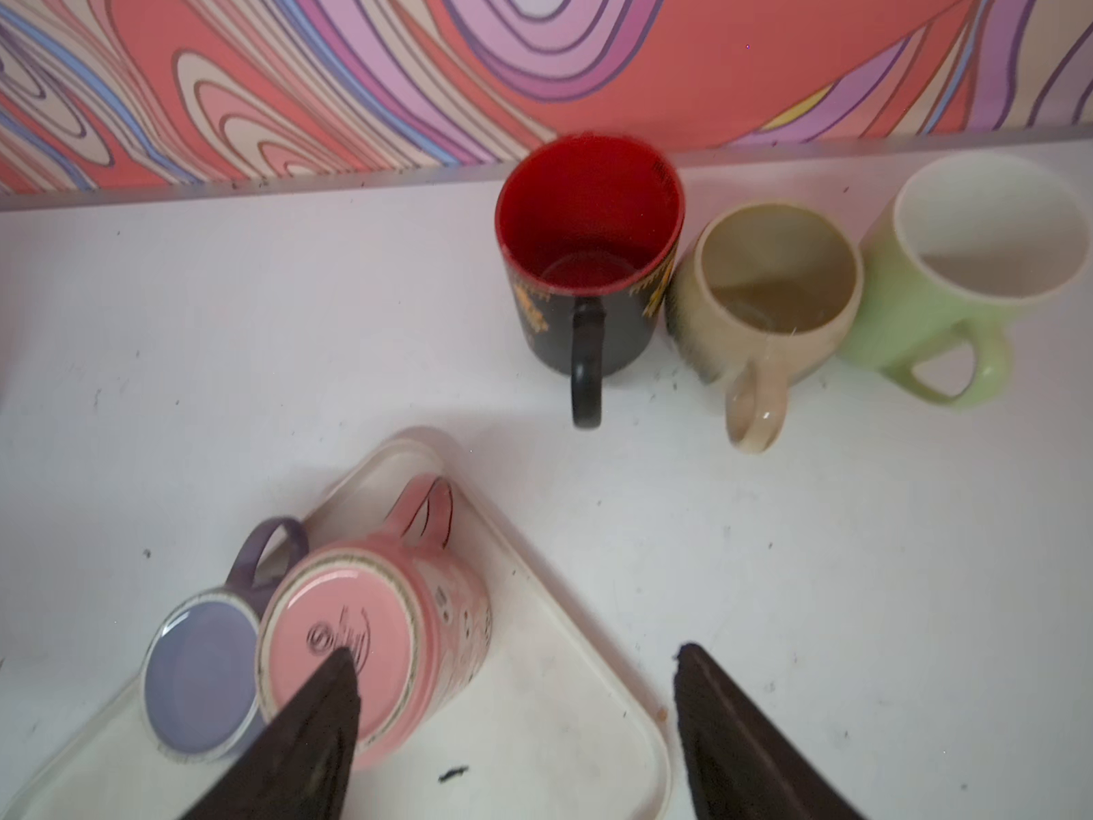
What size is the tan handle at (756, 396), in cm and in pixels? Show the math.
Physical size ≈ 5.0 cm
Opposite edges: (752, 452), (760, 356)
Size in the image = sqrt((760 - 752)^2 + (452 - 356)^2) = 96 px
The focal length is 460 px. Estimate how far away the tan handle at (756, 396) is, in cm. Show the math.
Distance from the camera = focal length * physical size / size in the image = 460 * 5.0 / 96 = 24.0 cm
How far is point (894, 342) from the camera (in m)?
0.260
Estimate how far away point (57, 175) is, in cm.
51.1
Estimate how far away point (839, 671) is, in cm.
26.2
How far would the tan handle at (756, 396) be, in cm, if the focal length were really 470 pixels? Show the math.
Distance from the camera = focal length * physical size / size in the image = 470 * 5.0 / 96 = 24.5 cm
